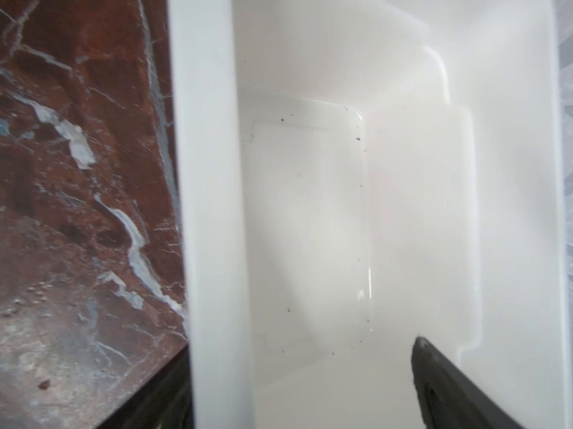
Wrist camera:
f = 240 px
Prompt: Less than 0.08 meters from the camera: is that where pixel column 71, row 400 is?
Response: No.

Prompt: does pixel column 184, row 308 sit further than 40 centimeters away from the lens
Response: No.

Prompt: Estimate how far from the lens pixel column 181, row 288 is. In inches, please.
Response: 8.4 inches.

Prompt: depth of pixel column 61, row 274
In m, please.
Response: 0.183 meters.

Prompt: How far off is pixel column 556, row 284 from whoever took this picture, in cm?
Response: 15.1 centimeters.

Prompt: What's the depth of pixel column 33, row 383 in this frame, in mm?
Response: 176 millimeters.

